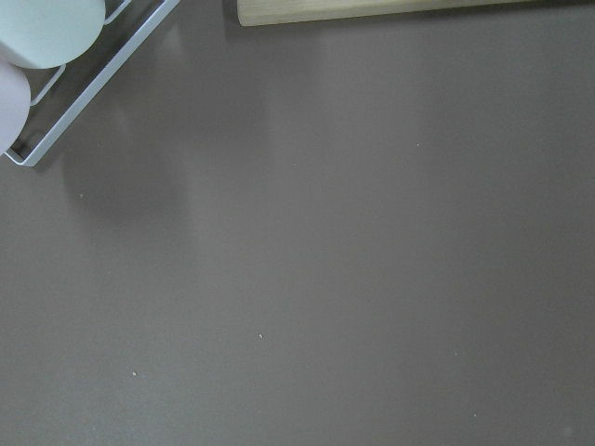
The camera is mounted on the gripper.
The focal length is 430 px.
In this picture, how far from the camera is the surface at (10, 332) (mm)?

About 363 mm from the camera.

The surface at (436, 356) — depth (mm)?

It's about 359 mm away.

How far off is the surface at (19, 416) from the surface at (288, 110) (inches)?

About 13.6 in apart.

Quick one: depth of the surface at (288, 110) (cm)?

The camera is 35.2 cm from the surface at (288, 110).

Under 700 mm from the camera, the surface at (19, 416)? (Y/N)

Y

